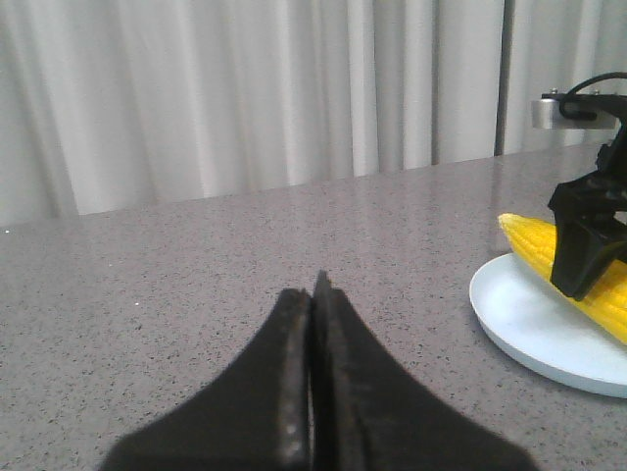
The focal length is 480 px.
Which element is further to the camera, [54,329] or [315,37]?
[315,37]

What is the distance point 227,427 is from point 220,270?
1.533ft

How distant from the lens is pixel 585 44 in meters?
0.78

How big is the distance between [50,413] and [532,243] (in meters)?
0.40

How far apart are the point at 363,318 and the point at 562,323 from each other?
0.516 feet

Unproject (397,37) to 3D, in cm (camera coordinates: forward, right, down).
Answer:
(72.8, 12.5, -26.5)

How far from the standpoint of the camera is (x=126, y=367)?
382 mm

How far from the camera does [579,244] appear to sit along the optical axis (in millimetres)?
341

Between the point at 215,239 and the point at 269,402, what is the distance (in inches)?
21.15

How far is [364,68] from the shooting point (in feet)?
2.34

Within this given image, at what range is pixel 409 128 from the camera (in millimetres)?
776

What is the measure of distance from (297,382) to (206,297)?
40.9cm

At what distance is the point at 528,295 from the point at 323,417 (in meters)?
0.38

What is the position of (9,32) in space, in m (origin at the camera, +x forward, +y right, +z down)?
(0.633, -0.399, -0.236)

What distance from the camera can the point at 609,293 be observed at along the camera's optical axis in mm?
350

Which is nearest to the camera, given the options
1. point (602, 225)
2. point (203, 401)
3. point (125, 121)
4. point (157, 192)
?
point (203, 401)

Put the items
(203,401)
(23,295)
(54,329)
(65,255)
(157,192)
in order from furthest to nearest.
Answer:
(157,192)
(65,255)
(23,295)
(54,329)
(203,401)

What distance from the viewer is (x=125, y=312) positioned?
45.5 centimetres

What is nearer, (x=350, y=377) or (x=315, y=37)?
(x=350, y=377)

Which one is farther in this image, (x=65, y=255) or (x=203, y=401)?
(x=65, y=255)

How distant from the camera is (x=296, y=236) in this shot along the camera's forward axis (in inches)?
22.92

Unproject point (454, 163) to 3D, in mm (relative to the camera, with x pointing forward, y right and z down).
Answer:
(798, 231, -83)

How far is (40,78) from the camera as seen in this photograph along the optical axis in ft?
2.12
